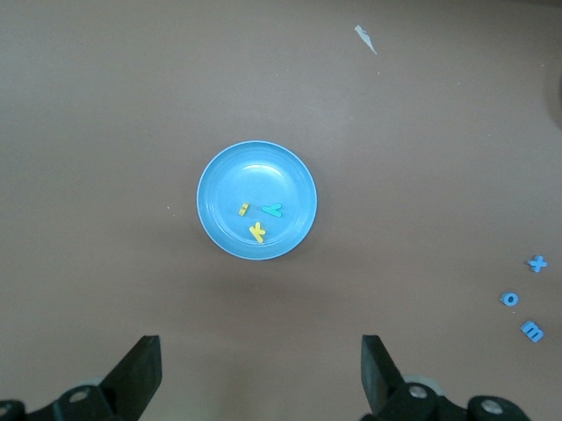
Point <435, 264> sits 23.7 in from the camera.
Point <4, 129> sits 22.4 in from the camera.
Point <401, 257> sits 23.6 in from the camera.
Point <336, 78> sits 22.0 in from the camera.
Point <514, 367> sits 24.8 in from the camera.
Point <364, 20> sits 21.5 in from the camera.
